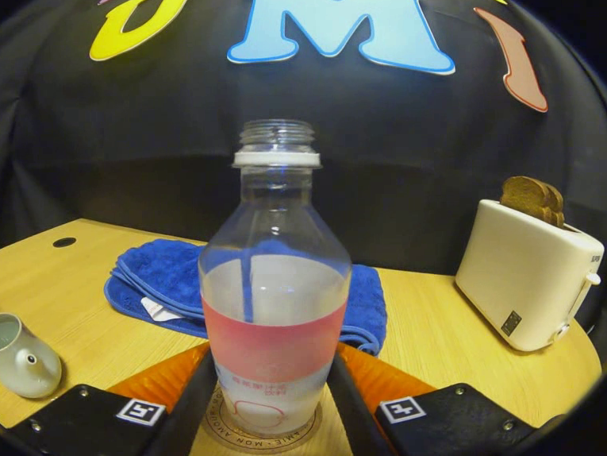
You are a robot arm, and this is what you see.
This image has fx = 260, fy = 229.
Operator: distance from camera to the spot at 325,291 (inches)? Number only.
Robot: 3.0
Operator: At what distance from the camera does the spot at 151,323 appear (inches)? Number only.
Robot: 8.0
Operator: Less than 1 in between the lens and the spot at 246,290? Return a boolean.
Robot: False
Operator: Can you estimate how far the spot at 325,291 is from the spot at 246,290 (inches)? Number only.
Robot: 1.0
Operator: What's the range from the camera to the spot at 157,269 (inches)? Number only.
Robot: 10.0
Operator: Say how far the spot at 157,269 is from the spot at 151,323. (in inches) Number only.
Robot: 3.1
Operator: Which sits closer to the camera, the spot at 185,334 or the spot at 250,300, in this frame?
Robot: spot at 250,300
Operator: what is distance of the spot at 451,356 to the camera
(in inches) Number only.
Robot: 7.7
